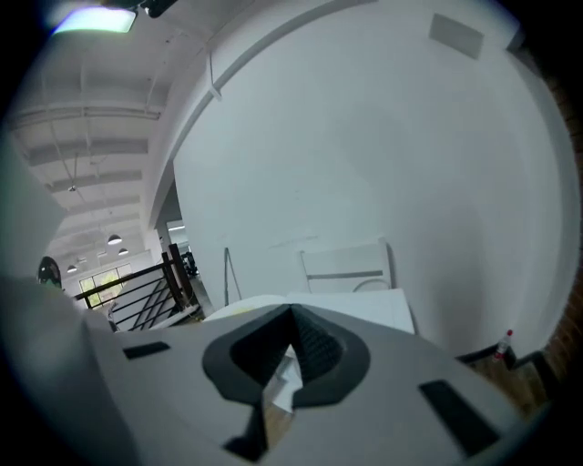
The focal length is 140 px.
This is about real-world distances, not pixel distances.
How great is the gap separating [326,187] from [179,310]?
2826mm

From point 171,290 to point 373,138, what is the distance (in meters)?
2.96

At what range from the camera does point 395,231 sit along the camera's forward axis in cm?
39.7

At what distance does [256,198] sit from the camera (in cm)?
66.2

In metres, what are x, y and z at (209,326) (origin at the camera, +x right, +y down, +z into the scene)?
(-0.047, 0.052, 0.063)

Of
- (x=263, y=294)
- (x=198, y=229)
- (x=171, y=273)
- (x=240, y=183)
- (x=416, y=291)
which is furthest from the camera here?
(x=171, y=273)

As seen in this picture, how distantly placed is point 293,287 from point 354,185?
0.52m

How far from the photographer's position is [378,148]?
0.37 metres

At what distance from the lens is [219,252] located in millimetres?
936

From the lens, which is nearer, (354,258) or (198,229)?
(354,258)

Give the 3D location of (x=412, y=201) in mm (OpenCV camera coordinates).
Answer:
(381, -105, 352)

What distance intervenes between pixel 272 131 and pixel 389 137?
18.85 inches

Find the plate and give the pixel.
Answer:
(240, 309)

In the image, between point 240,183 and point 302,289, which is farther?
point 240,183

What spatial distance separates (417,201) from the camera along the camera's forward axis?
1.127ft

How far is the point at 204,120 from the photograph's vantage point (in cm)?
78.5

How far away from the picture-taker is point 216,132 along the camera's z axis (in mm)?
733

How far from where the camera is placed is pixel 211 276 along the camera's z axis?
1092 mm
